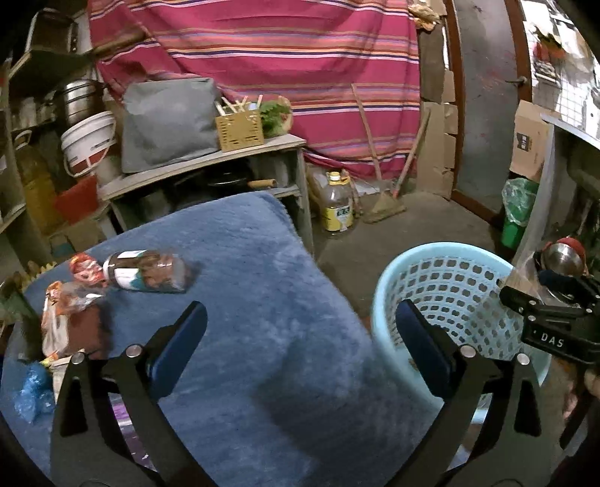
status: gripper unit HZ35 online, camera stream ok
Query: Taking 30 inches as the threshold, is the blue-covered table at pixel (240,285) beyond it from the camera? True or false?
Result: false
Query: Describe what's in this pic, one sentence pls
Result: A wrist or gripper camera looks over a blue cloth-covered surface with a jar and some packages on its left side, a light blue plastic basket to the right, and a pink striped cloth hanging behind a cluttered shelf.
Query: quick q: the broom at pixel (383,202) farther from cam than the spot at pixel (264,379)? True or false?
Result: true
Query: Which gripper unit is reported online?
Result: Gripper unit HZ35 is online.
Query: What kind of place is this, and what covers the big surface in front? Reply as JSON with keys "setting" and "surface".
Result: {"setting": "cluttered indoor storage or utility room", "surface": "blue cloth"}
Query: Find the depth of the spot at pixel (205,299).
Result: 10.1 inches
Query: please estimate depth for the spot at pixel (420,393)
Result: 5.3 inches
